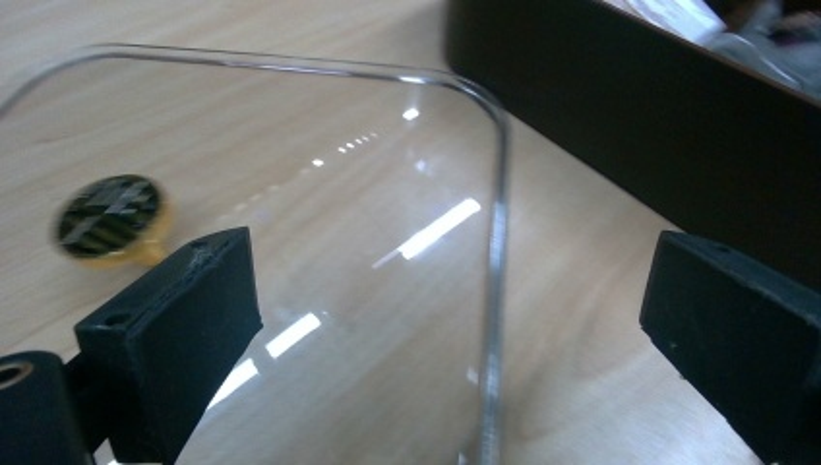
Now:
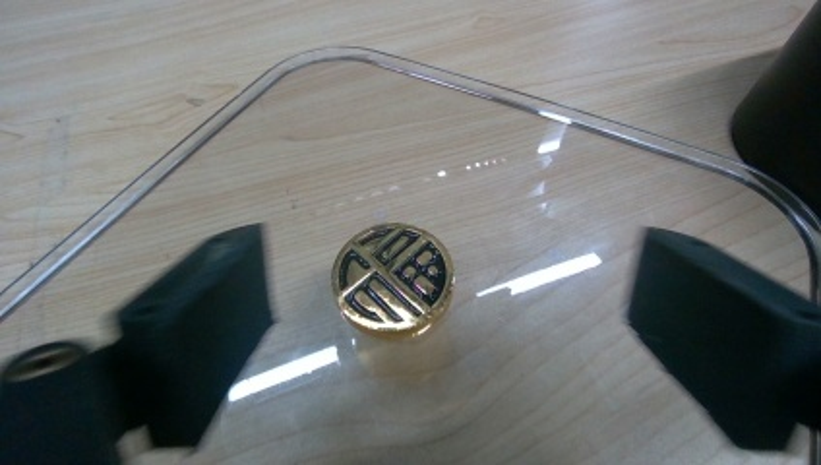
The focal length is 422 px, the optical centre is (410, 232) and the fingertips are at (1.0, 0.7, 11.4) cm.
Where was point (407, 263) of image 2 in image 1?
[124, 205]
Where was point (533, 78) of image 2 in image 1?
[279, 40]
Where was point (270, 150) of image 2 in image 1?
[26, 155]
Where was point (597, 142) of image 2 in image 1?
[330, 82]
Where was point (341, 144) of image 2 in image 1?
[100, 134]
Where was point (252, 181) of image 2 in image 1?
[9, 187]
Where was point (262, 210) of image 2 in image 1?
[22, 210]
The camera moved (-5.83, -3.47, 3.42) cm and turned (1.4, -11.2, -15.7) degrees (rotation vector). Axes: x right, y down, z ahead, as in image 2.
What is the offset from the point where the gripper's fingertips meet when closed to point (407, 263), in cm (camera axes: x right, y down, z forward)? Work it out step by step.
Same point in image 1: (124, 205)
Lens distortion: small
Without the rotation = (124, 205) rotated by (-1.4, 11.2, 15.7) degrees = (245, 159)
Shift in x = 245 - 407 = -162 px
Pixels from centre = 245 - 410 = -165 px
Depth = (focal length × move right - pixels from centre × move ahead) / shift = (422 × (-5.83) - (-165) × 3.42) / (-162) = (-2460.26 - (-564.3)) / (-162) = -1895.96 / (-162) = 11.7 cm
Right of the camera = (x - centre x) × depth / focal length = (407 - 410) × 11.7 / 422 = -0.1 cm
Down from the camera = (y - centre y) × depth / focal length = (263 - 232) × 11.7 / 422 = 0.9 cm
From the fingertips = (right, down, depth) - fingertips = (-0.1, 0.9, 11.7) - (1.0, 0.7, 11.4) = (-1.1, 0.2, 0.3) cm
Between the fingers? yes
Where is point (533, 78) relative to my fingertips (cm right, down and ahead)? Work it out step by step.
Same point in image 1: (279, 40)
Lens distortion: small
Without the rotation = (279, 40) rotated by (-1.4, 11.2, 15.7) degrees = (418, 41)
Shift in x = 418 - 533 = -115 px
Pixels from centre = 418 - 410 = 8 px
Depth = (focal length × move right - pixels from centre × move ahead) / shift = (422 × (-5.83) - 8 × 3.42) / (-115) = (-2460.26 - 27.36) / (-115) = -2487.62 / (-115) = 21.6 cm
Right of the camera = (x - centre x) × depth / focal length = (533 - 410) × 21.6 / 422 = 6.3 cm
Down from the camera = (y - centre y) × depth / focal length = (78 - 232) × 21.6 / 422 = -7.9 cm
From the fingertips = (right, down, depth) - fingertips = (6.3, -7.9, 21.6) - (1.0, 0.7, 11.4) = (5.3, -8.6, 10.2) cm
Between the fingers? no
